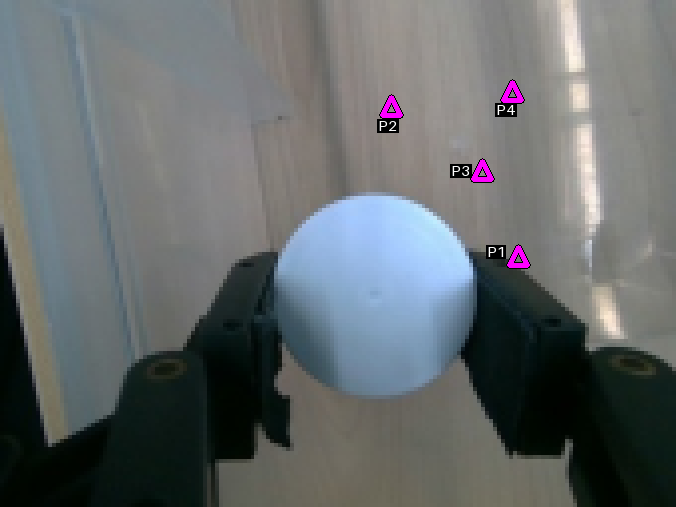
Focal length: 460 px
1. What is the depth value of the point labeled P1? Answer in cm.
15.3
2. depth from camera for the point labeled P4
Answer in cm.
14.8
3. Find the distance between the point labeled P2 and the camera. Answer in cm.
15.2
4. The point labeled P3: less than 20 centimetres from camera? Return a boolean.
true
